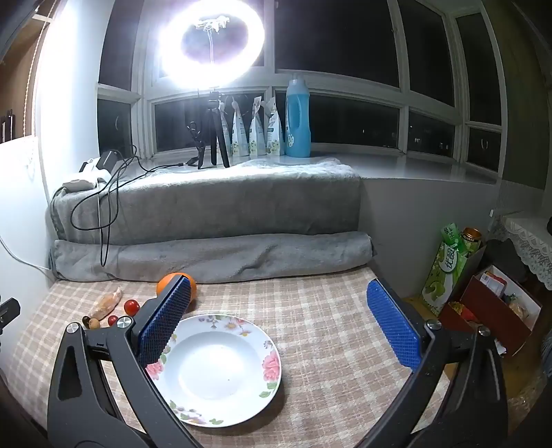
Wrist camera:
- From this vantage point, how far off is the surface at [311, 298]? Give it in centimeters. Just the number.
= 36.3
- Determine whether the surface at [283, 384] or the surface at [229, 90] is closer to the camera.
= surface at [283, 384]
- Tell me the distance from the viewpoint to the surface at [187, 249]. Give it in centimeters. Just the number.
= 40.1
- which of the surface at [215, 142] and the surface at [198, 219] does the camera see from farther away
= surface at [215, 142]
- Can you tell how far the surface at [347, 212] is from the camera? Give it in centimeters. Just the number.
= 44.1
